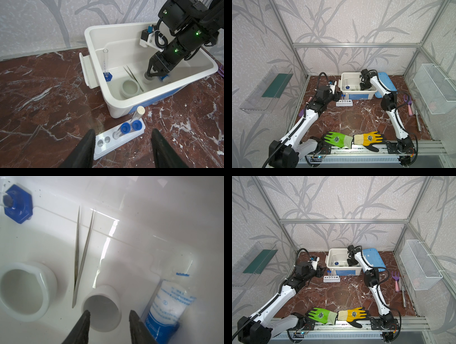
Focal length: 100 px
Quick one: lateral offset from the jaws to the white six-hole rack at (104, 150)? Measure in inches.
1.7 inches to the left
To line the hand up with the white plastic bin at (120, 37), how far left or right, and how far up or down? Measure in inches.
0.3 inches to the left, 1.6 inches up
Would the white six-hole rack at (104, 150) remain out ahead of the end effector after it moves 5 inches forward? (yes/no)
No
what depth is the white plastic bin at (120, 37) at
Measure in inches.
13.7 inches
